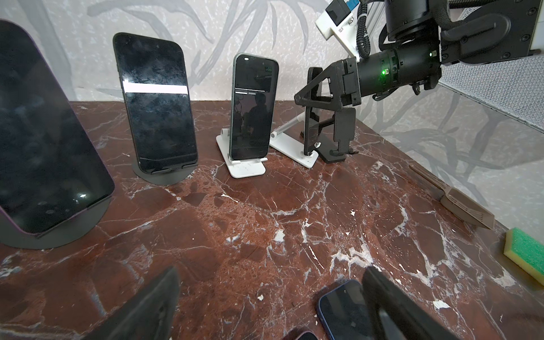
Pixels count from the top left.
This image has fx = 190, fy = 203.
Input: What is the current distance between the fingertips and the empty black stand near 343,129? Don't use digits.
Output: thirty-eight centimetres
